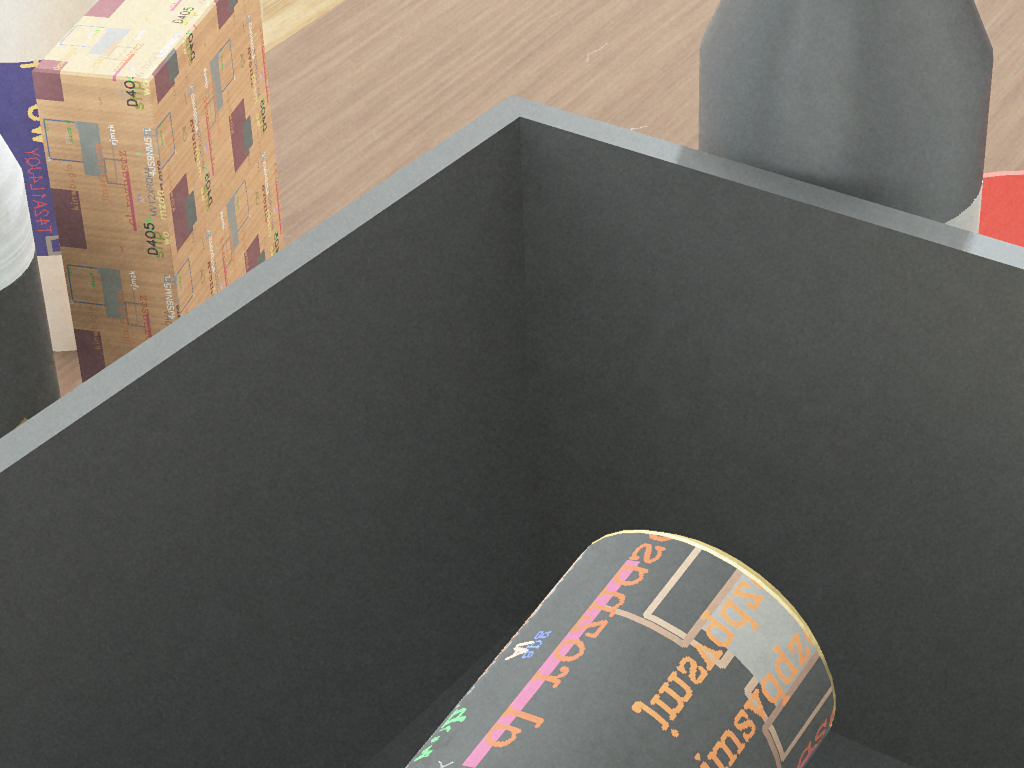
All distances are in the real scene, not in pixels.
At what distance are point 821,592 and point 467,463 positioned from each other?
0.10 meters

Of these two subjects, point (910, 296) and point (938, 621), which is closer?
point (910, 296)

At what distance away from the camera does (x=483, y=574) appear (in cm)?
68.8

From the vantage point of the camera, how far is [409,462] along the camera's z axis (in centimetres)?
63.6

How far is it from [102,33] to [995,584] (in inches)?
12.30

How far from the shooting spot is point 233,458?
0.57 m

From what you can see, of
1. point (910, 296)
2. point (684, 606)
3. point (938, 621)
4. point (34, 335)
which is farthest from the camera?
point (34, 335)

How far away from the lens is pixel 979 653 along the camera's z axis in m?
0.62

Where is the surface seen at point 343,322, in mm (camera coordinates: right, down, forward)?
(-42, -15, 590)

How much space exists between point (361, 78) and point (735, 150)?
441mm

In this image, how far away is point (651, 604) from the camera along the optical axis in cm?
48.6

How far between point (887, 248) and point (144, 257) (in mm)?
252

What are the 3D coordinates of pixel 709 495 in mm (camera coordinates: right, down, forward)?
(54, 31, 654)

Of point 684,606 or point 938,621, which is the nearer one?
point 684,606

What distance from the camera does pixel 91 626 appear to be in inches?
21.41

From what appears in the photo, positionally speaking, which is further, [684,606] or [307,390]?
[307,390]

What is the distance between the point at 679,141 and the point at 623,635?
514mm

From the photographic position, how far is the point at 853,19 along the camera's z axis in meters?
0.58

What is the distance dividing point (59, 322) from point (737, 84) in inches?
13.17

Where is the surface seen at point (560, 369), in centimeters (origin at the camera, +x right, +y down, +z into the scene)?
(1.4, -0.4, 66.5)

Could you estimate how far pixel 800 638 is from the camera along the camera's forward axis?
1.617ft

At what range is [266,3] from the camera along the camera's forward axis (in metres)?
2.66

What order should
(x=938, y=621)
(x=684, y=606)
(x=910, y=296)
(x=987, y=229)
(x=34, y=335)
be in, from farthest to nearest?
(x=987, y=229) → (x=34, y=335) → (x=938, y=621) → (x=910, y=296) → (x=684, y=606)
